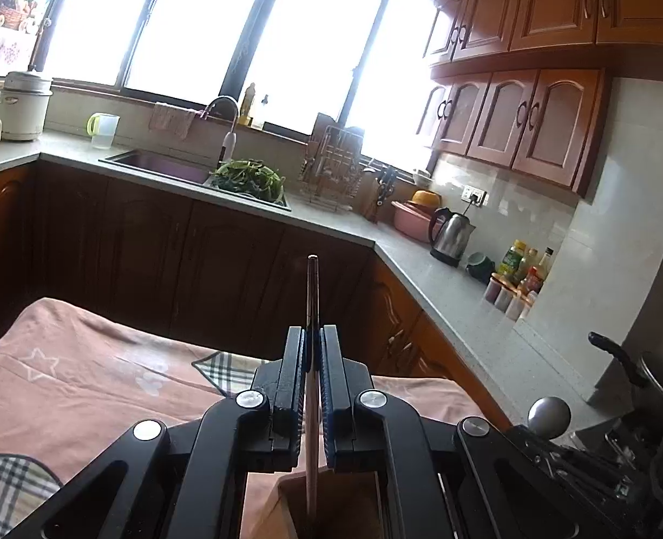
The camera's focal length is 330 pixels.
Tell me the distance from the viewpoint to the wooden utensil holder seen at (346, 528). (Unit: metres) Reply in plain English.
That's 0.20 m.
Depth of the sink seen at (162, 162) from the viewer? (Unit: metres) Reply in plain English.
1.36 m, roughly.
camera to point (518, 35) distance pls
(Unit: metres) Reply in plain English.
About 0.84 m.
